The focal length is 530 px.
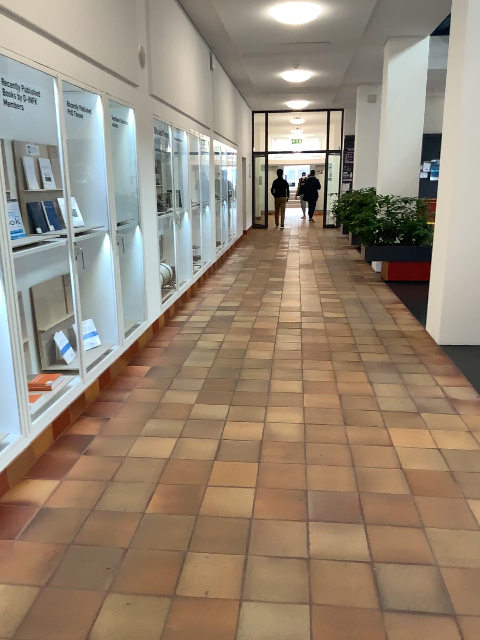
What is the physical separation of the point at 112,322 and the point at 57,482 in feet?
6.36

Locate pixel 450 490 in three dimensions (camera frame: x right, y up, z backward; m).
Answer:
(1.04, -0.87, -2.61)

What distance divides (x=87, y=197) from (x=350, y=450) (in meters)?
2.68

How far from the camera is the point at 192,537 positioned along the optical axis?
7.54 feet

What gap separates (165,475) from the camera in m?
2.80

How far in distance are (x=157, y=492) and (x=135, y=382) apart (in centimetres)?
155

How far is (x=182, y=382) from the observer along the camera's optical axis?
411 cm

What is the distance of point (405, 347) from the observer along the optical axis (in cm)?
480

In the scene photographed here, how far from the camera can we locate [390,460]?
9.53 ft

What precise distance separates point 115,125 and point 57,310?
5.75 feet

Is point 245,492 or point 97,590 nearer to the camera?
point 97,590

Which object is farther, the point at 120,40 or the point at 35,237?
the point at 120,40

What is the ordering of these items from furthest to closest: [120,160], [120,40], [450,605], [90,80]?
[120,160], [120,40], [90,80], [450,605]

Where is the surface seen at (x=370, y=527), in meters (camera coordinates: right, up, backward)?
(0.58, -0.95, -2.34)

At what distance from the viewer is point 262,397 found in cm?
380

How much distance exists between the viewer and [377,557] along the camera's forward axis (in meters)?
2.16

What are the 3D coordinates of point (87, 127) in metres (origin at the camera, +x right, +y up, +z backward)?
(-1.14, 1.40, -4.01)

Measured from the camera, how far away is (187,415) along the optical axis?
3.54m

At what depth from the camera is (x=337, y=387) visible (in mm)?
3945

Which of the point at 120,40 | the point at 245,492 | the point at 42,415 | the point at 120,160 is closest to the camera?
the point at 245,492

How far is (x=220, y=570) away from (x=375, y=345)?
125 inches

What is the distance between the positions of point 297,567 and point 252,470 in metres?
0.78
